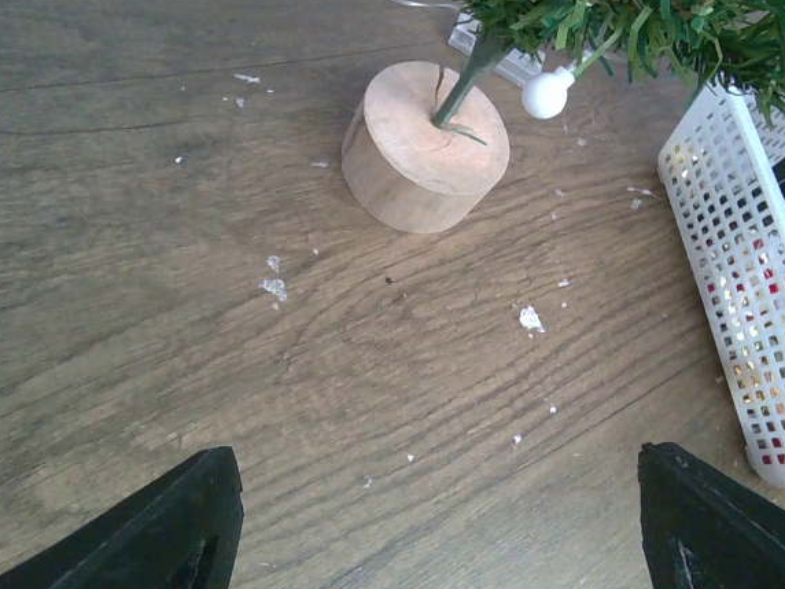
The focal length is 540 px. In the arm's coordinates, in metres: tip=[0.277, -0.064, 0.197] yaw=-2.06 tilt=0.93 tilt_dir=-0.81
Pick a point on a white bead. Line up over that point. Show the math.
White bead: at (546, 92)
Spot straight below the gripper: (283, 509)
Offset right in the image: about 0.050 m
Offset up in the image: about 0.126 m
Image right, in the arm's axes = (cos(yaw), sin(yaw)) = (cos(-2.06), sin(-2.06)) = (-0.470, -0.883)
Image up, in the arm's axes = (-sin(yaw), cos(yaw)) = (0.883, -0.470)
Move = offset right * image right + offset up * image up = 0.050 * (-0.470, -0.883) + 0.126 * (0.883, -0.470) = (0.088, -0.103) m
Target = tip + move = (0.277, -0.064) + (0.088, -0.103) = (0.365, -0.167) m
Length of the move = sqrt(0.088^2 + (-0.103)^2) = 0.135 m
Lined up already (within 0.02 m)? 0.135 >= 0.02, so no
